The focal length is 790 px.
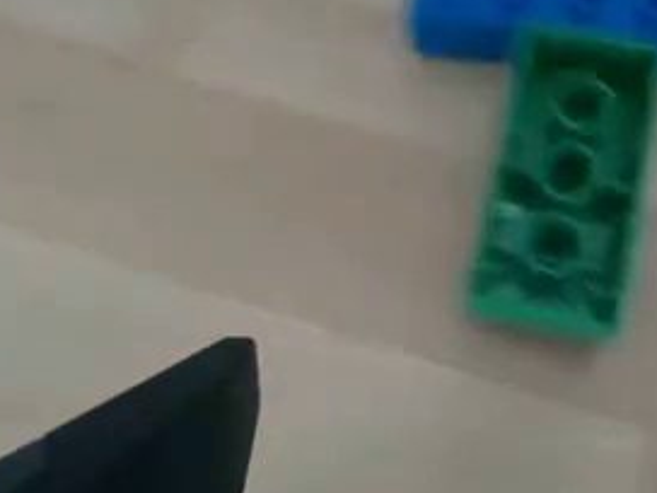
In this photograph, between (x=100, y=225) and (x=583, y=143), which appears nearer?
(x=583, y=143)

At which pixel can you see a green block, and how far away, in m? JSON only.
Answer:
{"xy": [561, 177], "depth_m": 0.165}

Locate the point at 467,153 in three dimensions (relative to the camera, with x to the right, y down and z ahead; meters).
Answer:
(0.034, -0.022, 0.184)

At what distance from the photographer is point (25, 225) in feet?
0.66

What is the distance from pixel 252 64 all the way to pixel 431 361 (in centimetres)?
8.8

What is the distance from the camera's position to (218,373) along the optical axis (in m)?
0.10

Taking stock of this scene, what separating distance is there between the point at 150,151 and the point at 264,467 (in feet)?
0.27

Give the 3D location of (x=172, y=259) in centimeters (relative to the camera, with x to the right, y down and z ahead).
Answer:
(-3.6, 0.3, 19.2)

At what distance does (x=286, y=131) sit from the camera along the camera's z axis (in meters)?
0.20

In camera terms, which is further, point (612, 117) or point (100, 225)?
point (100, 225)

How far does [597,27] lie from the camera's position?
16.5cm

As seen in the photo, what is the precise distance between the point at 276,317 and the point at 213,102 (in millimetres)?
58

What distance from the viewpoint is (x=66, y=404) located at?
18.7cm

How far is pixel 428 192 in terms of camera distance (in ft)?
0.60

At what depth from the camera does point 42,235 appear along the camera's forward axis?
200mm

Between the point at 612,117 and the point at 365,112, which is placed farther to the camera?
the point at 365,112

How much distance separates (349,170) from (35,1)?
0.10 metres

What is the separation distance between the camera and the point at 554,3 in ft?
0.55
